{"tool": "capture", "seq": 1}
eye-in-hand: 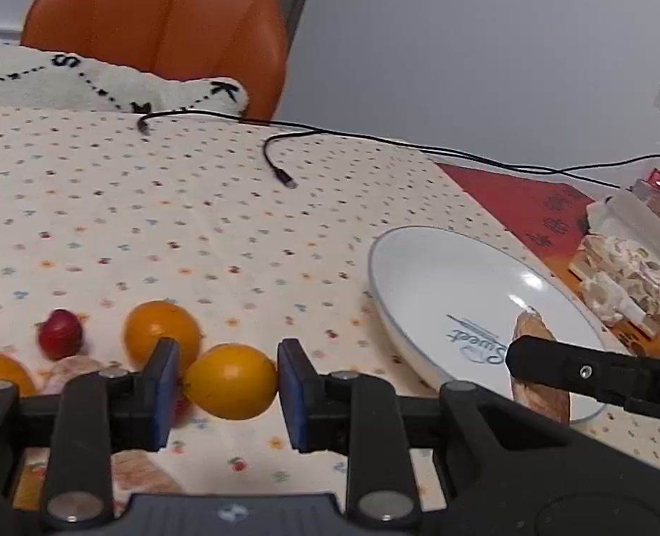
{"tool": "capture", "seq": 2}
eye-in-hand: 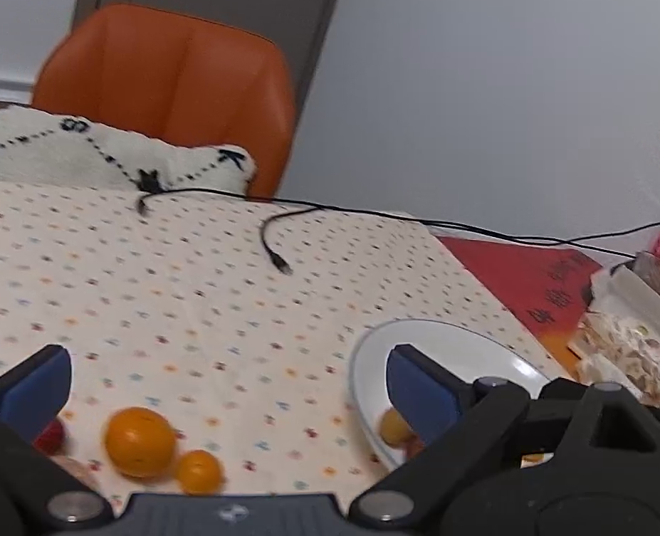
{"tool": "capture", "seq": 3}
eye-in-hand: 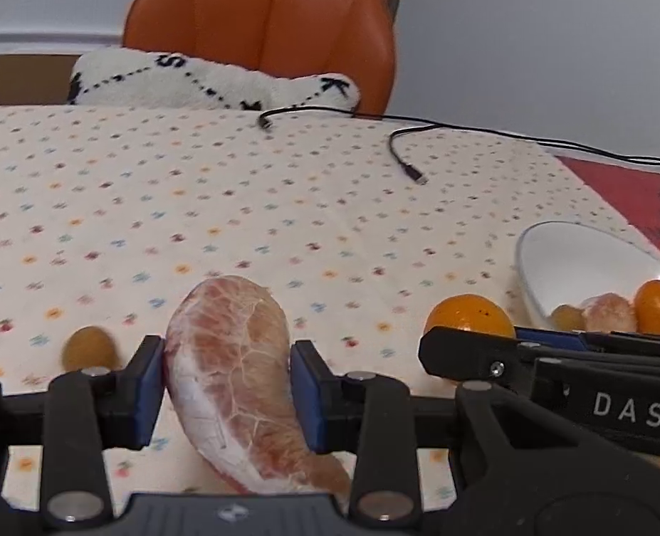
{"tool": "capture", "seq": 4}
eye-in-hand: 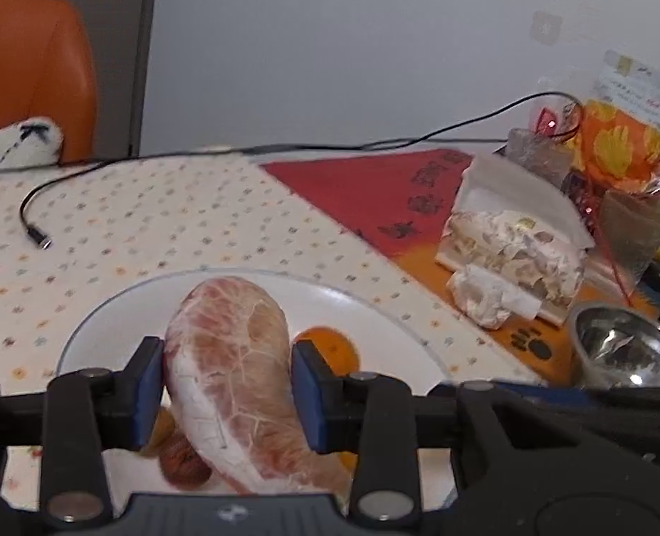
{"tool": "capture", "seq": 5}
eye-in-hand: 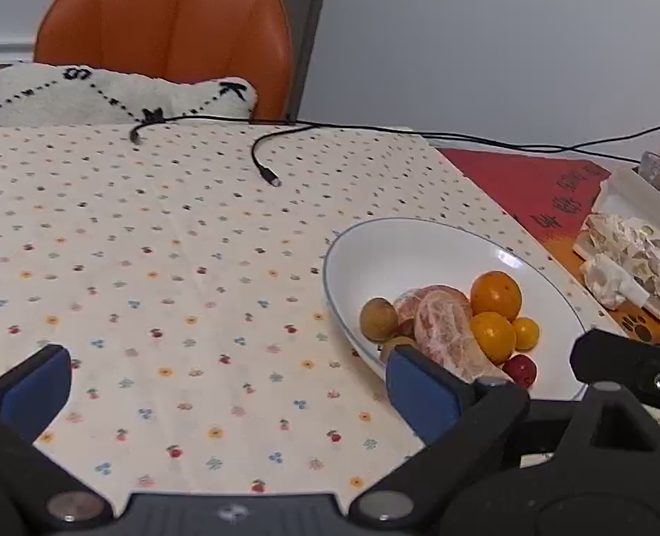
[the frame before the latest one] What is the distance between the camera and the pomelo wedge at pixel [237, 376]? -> ~141 millimetres
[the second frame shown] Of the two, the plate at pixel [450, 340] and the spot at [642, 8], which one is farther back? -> the spot at [642, 8]
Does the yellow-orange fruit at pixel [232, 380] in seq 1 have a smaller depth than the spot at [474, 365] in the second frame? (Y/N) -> Y
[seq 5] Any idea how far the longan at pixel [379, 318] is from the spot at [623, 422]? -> ~260 millimetres
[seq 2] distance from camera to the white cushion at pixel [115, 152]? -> ~813 millimetres
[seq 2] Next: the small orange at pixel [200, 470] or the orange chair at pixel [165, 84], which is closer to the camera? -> the small orange
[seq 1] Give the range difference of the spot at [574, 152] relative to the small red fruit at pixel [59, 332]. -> ~796 millimetres
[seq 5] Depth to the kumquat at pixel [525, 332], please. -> ~380 millimetres
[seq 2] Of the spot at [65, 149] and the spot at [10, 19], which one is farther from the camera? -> the spot at [10, 19]
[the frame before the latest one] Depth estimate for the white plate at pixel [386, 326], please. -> ~330 millimetres
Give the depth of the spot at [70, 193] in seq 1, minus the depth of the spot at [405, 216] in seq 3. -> -59 millimetres
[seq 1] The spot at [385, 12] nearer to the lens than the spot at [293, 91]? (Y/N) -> Y
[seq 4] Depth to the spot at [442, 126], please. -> ~971 millimetres
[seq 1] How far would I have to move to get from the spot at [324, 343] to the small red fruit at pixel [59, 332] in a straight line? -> ~162 millimetres
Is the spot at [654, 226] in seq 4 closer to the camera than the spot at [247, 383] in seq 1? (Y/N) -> N
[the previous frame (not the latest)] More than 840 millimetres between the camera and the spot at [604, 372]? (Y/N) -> N
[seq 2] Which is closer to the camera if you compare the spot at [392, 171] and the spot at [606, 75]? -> the spot at [606, 75]
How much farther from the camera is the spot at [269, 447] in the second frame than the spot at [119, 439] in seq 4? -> 218 millimetres
